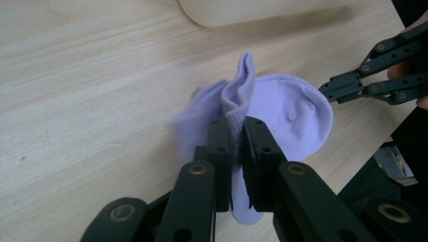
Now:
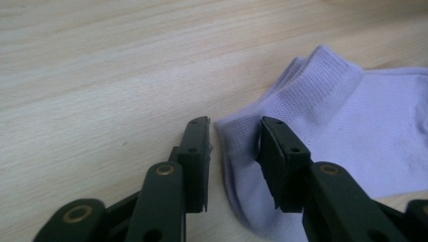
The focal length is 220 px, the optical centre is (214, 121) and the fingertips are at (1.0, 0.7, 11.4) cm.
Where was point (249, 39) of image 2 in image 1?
[135, 66]
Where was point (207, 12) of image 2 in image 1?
[95, 47]
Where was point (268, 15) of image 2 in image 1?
[151, 45]
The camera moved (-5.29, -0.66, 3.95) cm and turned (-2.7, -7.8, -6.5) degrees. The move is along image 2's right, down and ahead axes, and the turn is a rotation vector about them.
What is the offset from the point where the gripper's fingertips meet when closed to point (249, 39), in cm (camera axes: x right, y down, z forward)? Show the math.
Same point in image 1: (135, 66)
Lens distortion: small
With the camera's turn undone = (135, 66) rotated by (2.7, 7.8, 6.5) degrees = (174, 50)
Disparity in x = 174 − 249 = -75 px
Pixels from centre = 174 − 214 = -40 px
Depth = (focal length × move right − pixels from centre × move ahead) ÷ disparity = (220 × (-5.29) − (-40) × 3.95) ÷ (-75) = (-1163.8 − (-158)) ÷ (-75) = -1005.8 ÷ (-75) = 13.4 cm
Right of the camera = (x − centre x) × depth ÷ focal length = (249 − 214) × 13.4 ÷ 220 = 2.1 cm
Down from the camera = (y − centre y) × depth ÷ focal length = (39 − 121) × 13.4 ÷ 220 = -5.0 cm
Offset = (right, down, depth) − fingertips = (2.1, -5.0, 13.4) − (1.0, 0.7, 11.4) = (1.1, -5.7, 2.0) cm
Would the fingertips close on that exact spot? no
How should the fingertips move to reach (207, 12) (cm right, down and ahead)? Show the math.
Same point in image 1: (95, 47)
Lens distortion: small
With the camera's turn undone = (95, 47) rotated by (2.7, 7.8, 6.5) degrees = (139, 29)
Disparity in x = 139 − 207 = -68 px
Pixels from centre = 139 − 214 = -75 px
Depth = (focal length × move right − pixels from centre × move ahead) ÷ disparity = (220 × (-5.29) − (-75) × 3.95) ÷ (-68) = (-1163.8 − (-296.25)) ÷ (-68) = -867.55 ÷ (-68) = 12.8 cm
Right of the camera = (x − centre x) × depth ÷ focal length = (207 − 214) × 12.8 ÷ 220 = -0.4 cm
Down from the camera = (y − centre y) × depth ÷ focal length = (12 − 121) × 12.8 ÷ 220 = -6.3 cm
Offset = (right, down, depth) − fingertips = (-0.4, -6.3, 12.8) − (1.0, 0.7, 11.4) = (-1.4, -7.0, 1.4) cm
Would the fingertips close on that exact spot? no
